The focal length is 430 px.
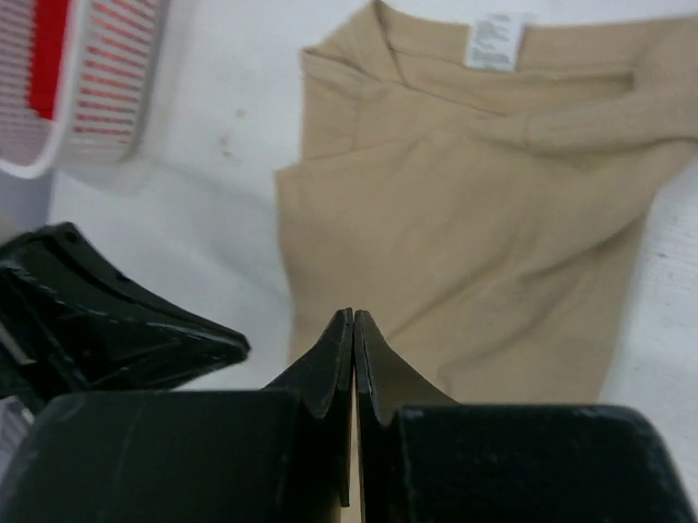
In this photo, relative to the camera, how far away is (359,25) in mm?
313

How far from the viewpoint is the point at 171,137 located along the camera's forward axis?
1.401 ft

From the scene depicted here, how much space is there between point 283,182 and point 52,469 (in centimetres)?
33.8

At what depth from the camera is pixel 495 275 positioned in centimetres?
27.1

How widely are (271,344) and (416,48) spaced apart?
25.7 cm

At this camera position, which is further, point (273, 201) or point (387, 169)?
point (273, 201)

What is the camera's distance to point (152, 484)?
3.0 centimetres

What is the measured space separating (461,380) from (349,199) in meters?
0.152

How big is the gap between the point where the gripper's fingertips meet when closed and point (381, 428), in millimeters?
105

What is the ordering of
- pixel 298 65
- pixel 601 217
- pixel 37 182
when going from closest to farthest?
pixel 601 217, pixel 298 65, pixel 37 182

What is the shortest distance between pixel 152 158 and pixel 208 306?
0.172 metres

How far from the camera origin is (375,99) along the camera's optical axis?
12.14 inches

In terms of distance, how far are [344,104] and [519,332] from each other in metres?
0.206

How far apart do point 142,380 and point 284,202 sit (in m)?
0.176

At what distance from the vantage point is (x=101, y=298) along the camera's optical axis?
21.8cm

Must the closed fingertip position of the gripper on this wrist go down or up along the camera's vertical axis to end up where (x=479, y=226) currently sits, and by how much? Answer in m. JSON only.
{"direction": "up", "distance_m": 0.045}

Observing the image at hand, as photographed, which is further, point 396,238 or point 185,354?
point 396,238

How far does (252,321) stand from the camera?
0.380 meters

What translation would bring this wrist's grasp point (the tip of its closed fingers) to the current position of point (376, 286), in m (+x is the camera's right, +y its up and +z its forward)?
(0.015, 0.005, 0.164)

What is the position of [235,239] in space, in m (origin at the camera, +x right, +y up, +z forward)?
(-0.111, 0.026, 0.387)

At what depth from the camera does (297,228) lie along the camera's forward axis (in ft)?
1.147

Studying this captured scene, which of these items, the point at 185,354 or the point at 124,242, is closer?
the point at 185,354

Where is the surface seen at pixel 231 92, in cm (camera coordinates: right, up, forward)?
(-11.3, 15.8, 38.2)

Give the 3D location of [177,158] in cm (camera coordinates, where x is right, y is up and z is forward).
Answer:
(-18.0, 10.9, 42.4)

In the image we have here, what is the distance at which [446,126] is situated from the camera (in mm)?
282

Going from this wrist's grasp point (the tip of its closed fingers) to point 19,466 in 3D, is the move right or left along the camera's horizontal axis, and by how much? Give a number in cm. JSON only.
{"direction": "left", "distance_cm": 2.3}

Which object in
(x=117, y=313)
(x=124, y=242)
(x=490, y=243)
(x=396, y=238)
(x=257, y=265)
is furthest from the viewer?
(x=124, y=242)
